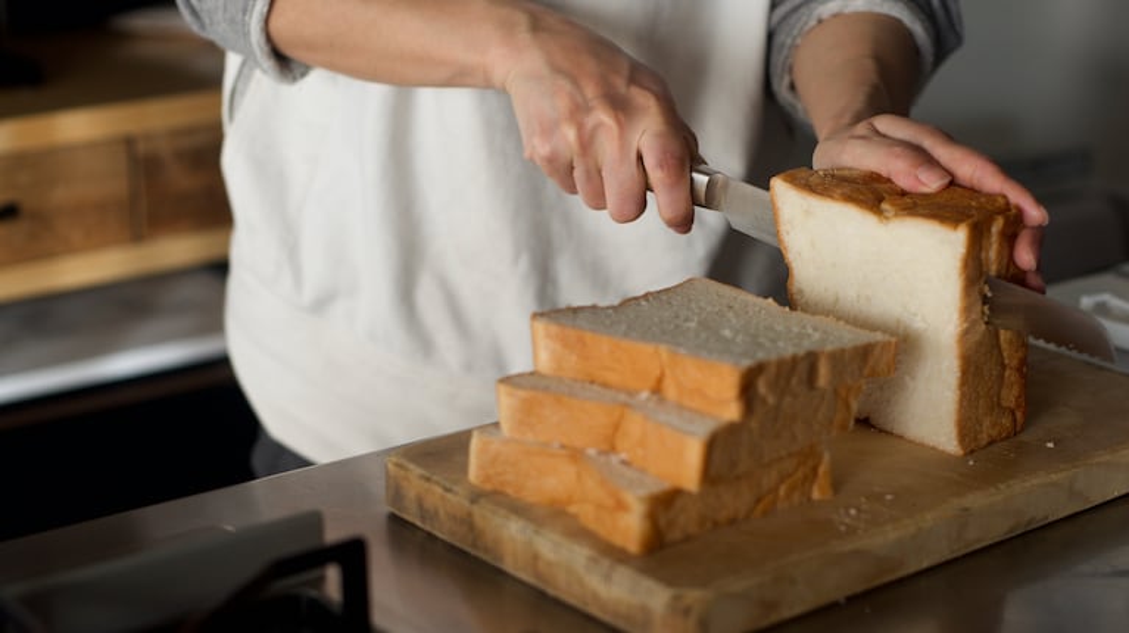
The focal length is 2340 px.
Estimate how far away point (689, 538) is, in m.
0.966
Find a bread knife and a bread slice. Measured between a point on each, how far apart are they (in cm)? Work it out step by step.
Bread knife: pixel (997, 292), depth ≈ 105.8 cm
Bread slice: pixel (705, 348), depth ≈ 98.9 cm
Offset in the image plane ≈ 13.8 cm
Depth offset = 105.8 - 98.9 = 6.9 cm
Total distance = √(offset in the image plane² + depth offset²) = √(13.8² + 6.9²) = 15.4 cm
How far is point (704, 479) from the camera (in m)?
0.950
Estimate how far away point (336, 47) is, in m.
1.200
